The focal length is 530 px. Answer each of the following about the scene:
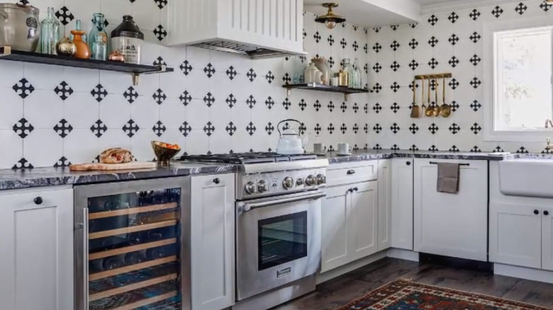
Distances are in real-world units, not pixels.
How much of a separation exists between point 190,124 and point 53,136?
36.1 inches

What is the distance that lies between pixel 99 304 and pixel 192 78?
5.27 feet

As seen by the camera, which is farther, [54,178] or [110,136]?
[110,136]

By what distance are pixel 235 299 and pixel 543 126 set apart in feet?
9.83

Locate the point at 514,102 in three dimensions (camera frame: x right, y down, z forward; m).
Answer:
(2.04, -0.45, 4.52)

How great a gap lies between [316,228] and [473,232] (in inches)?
52.7

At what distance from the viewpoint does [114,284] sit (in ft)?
7.91

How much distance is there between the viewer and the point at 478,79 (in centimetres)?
457

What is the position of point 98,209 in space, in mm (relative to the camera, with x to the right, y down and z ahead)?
(-781, 237, 2311)

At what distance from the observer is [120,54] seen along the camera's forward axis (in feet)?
9.26

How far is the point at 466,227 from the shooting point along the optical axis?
404cm

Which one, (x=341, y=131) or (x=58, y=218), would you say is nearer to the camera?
(x=58, y=218)

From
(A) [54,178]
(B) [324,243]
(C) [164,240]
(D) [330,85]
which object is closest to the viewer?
(A) [54,178]

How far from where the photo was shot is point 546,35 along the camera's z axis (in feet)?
14.2

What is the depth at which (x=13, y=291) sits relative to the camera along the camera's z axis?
2.02m

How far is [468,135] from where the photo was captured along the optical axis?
4645 mm

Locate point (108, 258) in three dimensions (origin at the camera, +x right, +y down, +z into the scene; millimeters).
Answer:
(-754, 467, 2373)

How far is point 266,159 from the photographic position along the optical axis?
10.1ft

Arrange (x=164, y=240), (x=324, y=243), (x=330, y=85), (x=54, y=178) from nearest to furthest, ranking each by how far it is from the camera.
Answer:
(x=54, y=178), (x=164, y=240), (x=324, y=243), (x=330, y=85)

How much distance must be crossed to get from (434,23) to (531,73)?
95 cm

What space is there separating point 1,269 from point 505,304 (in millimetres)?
2794

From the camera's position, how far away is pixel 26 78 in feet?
8.64

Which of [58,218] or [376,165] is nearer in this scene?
[58,218]
